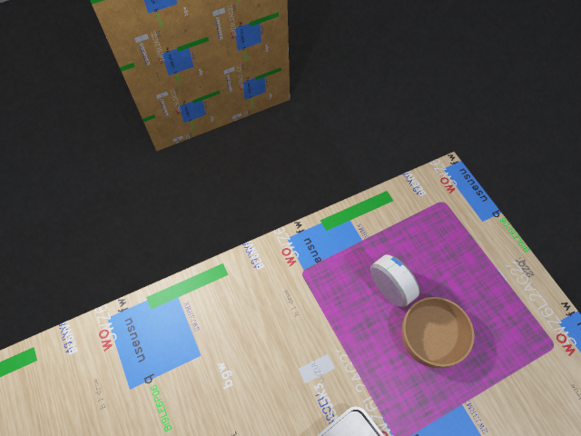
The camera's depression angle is 62°.
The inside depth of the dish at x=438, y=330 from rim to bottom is 3 cm.
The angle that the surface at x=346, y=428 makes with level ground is 0°.
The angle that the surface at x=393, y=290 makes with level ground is 89°.
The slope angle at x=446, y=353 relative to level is 0°.
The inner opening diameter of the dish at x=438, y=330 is 10 cm.
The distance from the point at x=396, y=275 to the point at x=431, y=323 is 12 cm.
